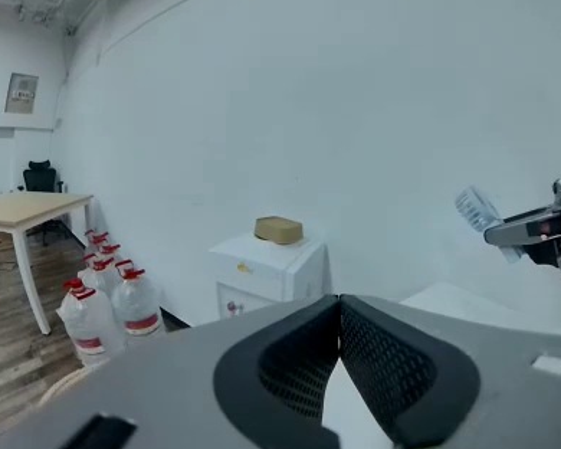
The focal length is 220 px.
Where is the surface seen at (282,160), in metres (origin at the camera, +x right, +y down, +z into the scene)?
(0.003, -0.250, 0.842)

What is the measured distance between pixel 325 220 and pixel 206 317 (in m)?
0.976

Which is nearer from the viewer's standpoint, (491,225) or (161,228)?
(491,225)

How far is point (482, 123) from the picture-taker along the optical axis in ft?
1.491

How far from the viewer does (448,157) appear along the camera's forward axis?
543mm

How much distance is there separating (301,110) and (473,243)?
0.810 meters

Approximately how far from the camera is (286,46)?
0.728m

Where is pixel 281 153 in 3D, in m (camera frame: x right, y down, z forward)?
(-0.004, -0.279, 0.839)

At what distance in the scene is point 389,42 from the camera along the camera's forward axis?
1.756 feet

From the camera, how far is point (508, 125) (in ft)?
1.339

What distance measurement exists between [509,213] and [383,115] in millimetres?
570

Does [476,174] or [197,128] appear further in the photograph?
[197,128]

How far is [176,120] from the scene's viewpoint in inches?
43.92

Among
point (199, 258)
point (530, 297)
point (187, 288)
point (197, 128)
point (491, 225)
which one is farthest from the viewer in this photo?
point (187, 288)

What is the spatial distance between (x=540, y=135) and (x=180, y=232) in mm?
1697

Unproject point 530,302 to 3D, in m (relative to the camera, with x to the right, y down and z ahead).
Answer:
(0.902, 0.368, 0.485)

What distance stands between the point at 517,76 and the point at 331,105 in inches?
27.62

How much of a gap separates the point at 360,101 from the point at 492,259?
75.2cm

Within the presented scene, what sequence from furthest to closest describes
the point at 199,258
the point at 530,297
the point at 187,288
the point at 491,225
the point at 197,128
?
the point at 187,288, the point at 199,258, the point at 197,128, the point at 530,297, the point at 491,225

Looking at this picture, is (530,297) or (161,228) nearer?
(530,297)

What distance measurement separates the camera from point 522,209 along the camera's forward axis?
0.446 m

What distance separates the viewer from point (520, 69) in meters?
0.323

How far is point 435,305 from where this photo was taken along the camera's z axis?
511mm
